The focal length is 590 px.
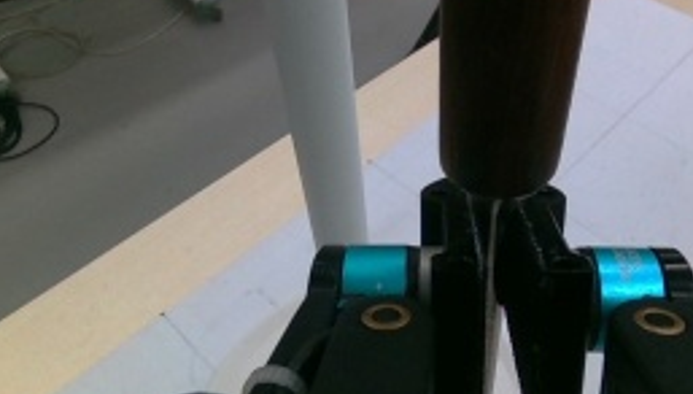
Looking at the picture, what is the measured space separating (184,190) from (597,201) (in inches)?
42.26

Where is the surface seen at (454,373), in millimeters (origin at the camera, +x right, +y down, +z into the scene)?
(15, 24, 79)

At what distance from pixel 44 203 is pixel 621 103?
1.256m

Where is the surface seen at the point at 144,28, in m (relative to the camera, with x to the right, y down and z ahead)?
(-0.565, -0.479, 1.757)

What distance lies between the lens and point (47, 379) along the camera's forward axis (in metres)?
0.419

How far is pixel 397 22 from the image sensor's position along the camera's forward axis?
1.699m

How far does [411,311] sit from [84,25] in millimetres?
1939

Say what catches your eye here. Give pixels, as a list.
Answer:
- handle (516, 22)

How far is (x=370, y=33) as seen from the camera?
5.500ft

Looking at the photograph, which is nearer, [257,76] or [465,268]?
[465,268]

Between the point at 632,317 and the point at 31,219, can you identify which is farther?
the point at 31,219

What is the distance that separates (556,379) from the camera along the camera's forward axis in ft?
0.243

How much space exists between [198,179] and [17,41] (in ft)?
2.569

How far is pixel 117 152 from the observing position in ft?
4.783

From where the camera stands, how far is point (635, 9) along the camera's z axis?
0.608m

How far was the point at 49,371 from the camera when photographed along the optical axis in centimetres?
42.3

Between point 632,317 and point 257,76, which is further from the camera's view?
point 257,76

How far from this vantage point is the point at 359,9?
175.3cm
